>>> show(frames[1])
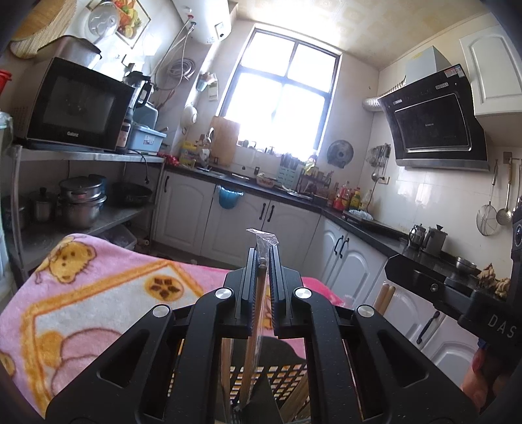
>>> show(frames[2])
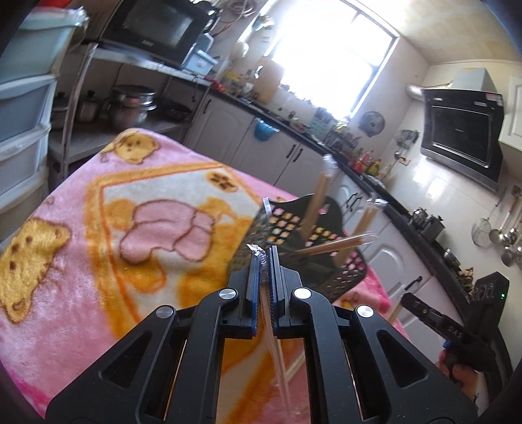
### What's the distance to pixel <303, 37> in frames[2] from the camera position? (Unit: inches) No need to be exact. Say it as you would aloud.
Sixty-two inches.

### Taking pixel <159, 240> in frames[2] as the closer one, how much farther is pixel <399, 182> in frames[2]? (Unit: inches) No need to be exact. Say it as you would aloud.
Fifty inches.

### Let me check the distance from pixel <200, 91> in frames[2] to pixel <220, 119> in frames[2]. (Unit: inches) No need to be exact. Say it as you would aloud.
Eleven inches.

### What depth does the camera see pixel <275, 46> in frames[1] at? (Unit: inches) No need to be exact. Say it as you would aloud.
Seventy-four inches.

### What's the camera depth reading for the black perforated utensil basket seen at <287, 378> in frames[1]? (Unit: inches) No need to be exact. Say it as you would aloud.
Seven inches.

